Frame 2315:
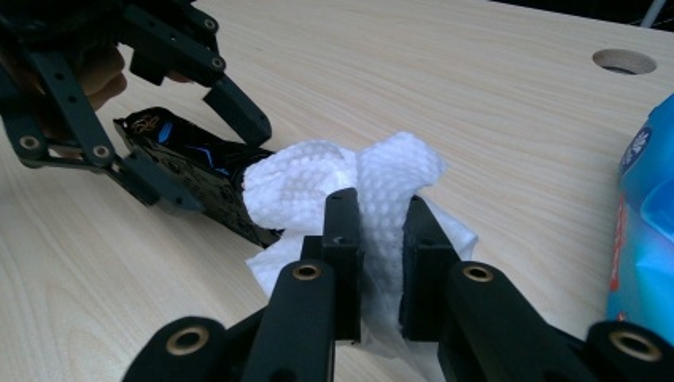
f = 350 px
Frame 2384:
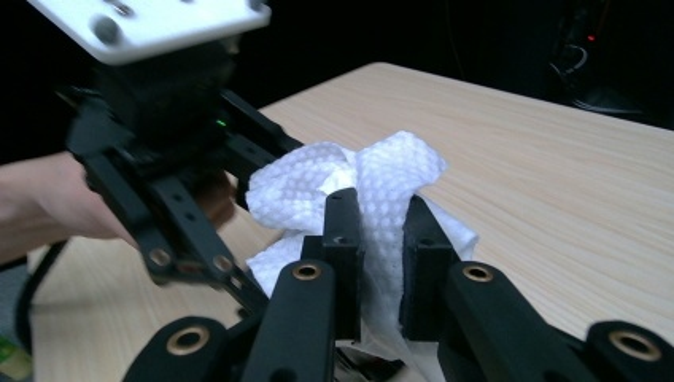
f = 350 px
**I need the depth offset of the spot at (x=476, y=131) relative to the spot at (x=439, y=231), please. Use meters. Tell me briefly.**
It's 0.352 m farther away.

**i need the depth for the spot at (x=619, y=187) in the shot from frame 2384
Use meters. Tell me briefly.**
Somewhere near 0.319 m.

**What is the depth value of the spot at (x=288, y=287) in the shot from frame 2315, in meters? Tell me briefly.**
The depth is 0.064 m.

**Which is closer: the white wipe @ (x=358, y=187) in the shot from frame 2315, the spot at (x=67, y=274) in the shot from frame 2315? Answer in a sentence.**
The white wipe @ (x=358, y=187) in the shot from frame 2315 is closest.

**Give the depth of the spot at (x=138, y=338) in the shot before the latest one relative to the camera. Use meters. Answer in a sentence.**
The camera is 0.179 m from the spot at (x=138, y=338) in the shot before the latest one.

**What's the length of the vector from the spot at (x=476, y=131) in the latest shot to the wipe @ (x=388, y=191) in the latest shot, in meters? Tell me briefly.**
0.385 m

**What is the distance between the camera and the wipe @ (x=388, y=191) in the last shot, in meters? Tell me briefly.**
0.089 m, roughly.

